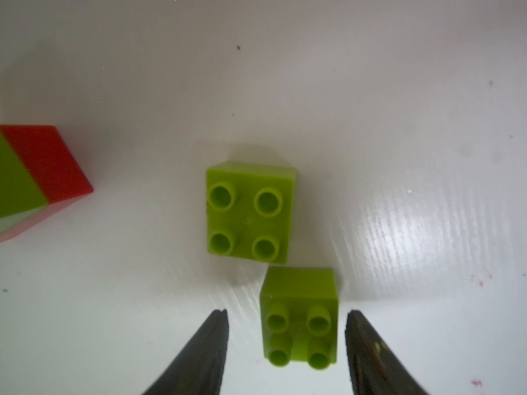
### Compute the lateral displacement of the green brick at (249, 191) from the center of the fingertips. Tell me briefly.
Roughly 0.5 inches to the left for the green brick at (249, 191).

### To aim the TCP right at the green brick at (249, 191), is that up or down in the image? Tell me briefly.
Up in the wrist-cam view.

